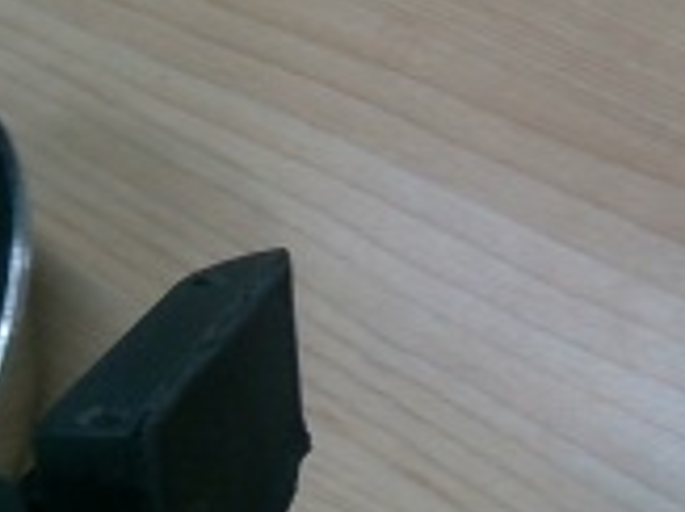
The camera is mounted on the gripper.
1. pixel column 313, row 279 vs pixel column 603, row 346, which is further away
pixel column 313, row 279
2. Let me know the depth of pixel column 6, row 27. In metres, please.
0.273
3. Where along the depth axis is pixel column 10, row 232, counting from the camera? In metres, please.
0.166
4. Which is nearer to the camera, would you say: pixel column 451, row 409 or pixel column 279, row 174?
pixel column 451, row 409
